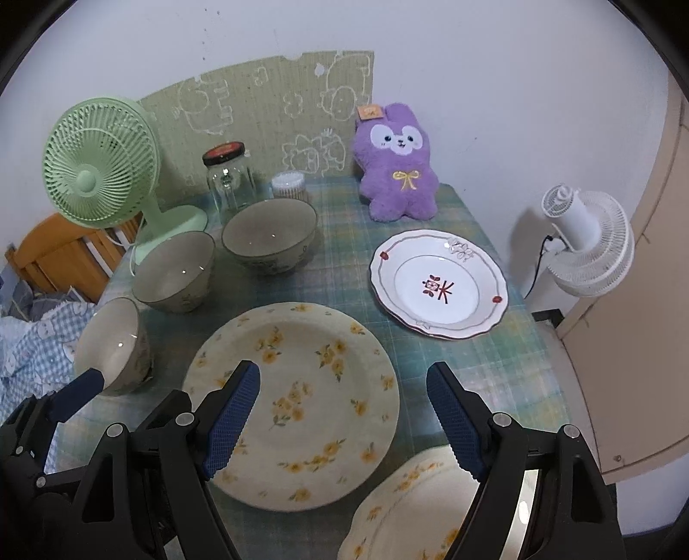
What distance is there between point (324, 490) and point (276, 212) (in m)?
0.339

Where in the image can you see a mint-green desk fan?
(101, 172)

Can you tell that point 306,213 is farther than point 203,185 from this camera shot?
No

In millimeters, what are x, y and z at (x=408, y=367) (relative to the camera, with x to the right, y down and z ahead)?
(68, 75, 264)

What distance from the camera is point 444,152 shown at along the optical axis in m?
0.473

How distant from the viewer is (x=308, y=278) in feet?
1.146

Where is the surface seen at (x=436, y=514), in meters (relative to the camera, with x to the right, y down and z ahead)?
(0.078, 0.182, 0.154)

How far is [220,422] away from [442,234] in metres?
0.358

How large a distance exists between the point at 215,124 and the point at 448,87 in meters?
0.451

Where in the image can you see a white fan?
(590, 245)

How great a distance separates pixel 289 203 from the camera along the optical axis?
0.352m

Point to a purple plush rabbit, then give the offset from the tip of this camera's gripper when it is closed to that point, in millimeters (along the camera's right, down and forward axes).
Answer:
[398,168], offset (87, -235, 247)

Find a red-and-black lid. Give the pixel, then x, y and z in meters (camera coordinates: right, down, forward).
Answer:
(224, 153), at (-0.179, -0.215, 0.332)

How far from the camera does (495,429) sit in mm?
66

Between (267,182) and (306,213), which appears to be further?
(267,182)

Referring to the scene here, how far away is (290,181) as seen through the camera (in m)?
0.386

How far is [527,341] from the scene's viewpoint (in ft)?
0.888

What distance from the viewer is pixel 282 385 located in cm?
24.9

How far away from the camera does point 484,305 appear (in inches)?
11.44

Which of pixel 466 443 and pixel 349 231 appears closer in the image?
pixel 466 443

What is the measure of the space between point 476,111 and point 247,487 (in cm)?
67.2
